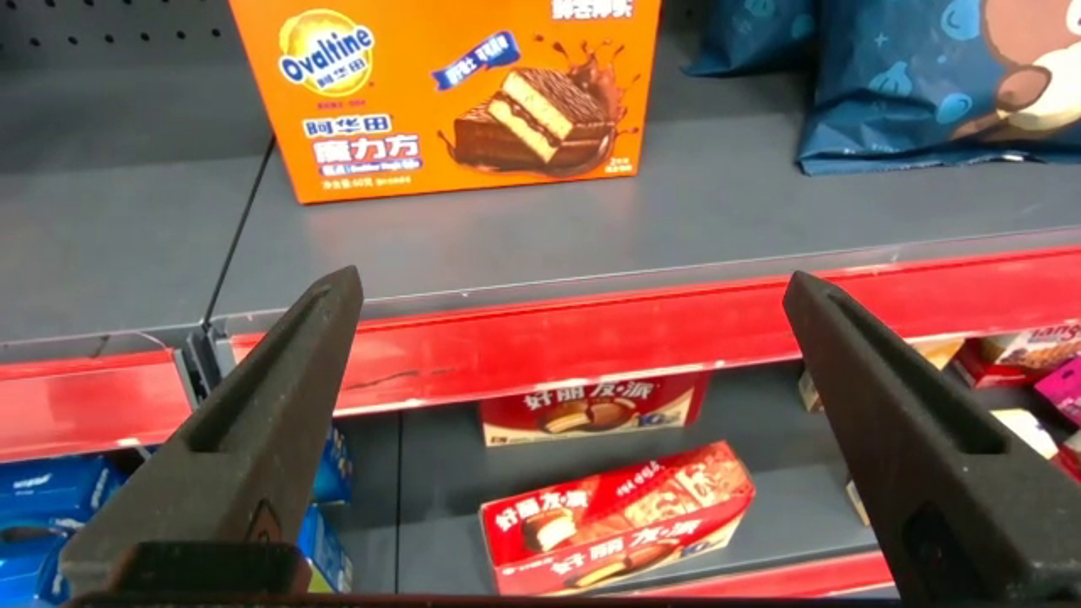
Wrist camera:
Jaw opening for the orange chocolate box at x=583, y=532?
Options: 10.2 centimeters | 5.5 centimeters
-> 10.2 centimeters
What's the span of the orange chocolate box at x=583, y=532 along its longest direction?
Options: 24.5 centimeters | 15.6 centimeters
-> 24.5 centimeters
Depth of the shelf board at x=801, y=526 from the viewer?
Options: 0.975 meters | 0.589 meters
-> 0.589 meters
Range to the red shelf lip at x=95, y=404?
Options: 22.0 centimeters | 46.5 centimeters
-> 22.0 centimeters
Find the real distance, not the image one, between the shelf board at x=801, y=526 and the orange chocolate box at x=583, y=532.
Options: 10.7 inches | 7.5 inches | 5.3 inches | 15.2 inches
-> 10.7 inches
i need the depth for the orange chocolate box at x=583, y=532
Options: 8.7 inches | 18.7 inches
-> 18.7 inches
